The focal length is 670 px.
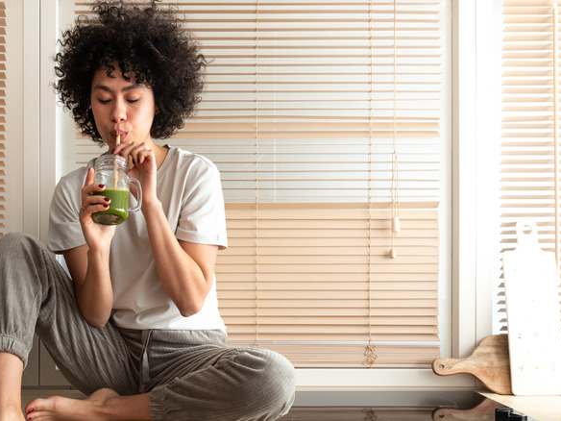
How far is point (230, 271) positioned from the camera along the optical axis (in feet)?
6.63

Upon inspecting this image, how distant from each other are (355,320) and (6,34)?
1360 millimetres

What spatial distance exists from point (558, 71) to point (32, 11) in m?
1.60

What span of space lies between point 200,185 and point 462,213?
0.84 meters

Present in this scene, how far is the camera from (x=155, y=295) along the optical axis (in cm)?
163

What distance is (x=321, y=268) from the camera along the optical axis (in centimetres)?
203

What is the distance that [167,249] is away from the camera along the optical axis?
4.96 feet

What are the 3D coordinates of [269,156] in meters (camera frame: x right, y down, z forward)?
(-0.03, -0.17, 2.04)

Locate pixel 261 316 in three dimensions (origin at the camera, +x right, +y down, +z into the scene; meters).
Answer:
(-0.06, 0.32, 2.03)

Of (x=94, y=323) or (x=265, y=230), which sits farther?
(x=265, y=230)

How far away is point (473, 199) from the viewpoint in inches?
80.5

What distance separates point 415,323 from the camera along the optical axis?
2.04 metres

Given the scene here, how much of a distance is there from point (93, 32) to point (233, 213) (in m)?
0.67

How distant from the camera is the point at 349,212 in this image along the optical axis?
204 cm

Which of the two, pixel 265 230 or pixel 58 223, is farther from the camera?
pixel 265 230

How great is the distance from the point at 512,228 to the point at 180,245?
1.07m

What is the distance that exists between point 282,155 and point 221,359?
2.53 ft

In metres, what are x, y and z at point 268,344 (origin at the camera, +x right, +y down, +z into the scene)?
(-0.04, 0.41, 2.03)

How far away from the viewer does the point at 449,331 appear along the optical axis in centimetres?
208

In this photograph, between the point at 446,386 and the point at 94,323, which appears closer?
the point at 94,323

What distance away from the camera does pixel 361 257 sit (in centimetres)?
204
